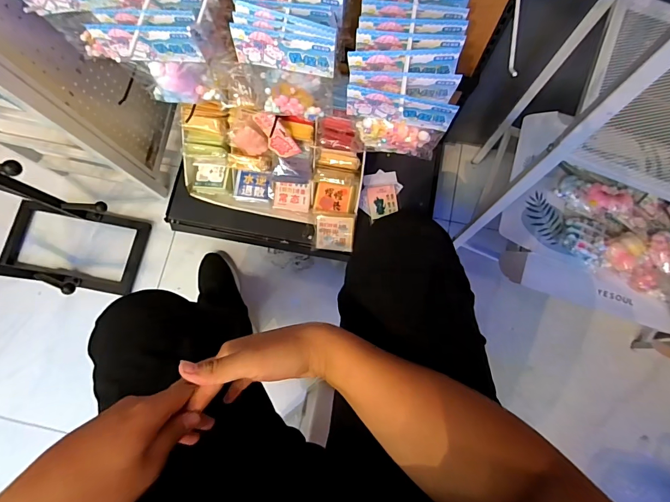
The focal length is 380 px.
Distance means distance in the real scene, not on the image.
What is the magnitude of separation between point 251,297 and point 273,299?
6.1cm

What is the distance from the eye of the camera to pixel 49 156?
1022 millimetres

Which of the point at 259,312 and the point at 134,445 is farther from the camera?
the point at 259,312

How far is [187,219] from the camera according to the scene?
1011 mm

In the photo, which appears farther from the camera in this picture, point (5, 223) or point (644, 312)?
point (5, 223)

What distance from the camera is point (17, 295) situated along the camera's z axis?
1045 mm

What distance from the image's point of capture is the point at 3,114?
2.291 ft

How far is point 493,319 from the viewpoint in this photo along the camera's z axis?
1.067 m

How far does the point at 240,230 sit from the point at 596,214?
2.655 feet

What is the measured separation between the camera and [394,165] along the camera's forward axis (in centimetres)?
98.9

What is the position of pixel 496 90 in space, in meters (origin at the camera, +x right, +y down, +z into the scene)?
(0.393, -0.392, 0.909)

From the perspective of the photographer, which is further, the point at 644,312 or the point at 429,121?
the point at 644,312

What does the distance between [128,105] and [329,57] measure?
675mm

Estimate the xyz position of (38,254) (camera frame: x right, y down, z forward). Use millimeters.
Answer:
(-827, 7, 1066)

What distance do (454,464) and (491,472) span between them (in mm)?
31

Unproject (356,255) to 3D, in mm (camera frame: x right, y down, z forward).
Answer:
(29, 6, 509)

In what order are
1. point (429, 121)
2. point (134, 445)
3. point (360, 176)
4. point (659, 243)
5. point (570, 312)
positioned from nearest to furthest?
1. point (134, 445)
2. point (429, 121)
3. point (659, 243)
4. point (360, 176)
5. point (570, 312)

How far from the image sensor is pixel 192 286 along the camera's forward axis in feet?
3.481

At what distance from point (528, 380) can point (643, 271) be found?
0.432 m

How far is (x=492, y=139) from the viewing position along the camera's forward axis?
96.4cm

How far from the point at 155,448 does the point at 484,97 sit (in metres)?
0.999

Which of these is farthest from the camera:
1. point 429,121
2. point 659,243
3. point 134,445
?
point 659,243

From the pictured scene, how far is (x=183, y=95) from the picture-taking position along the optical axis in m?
0.555
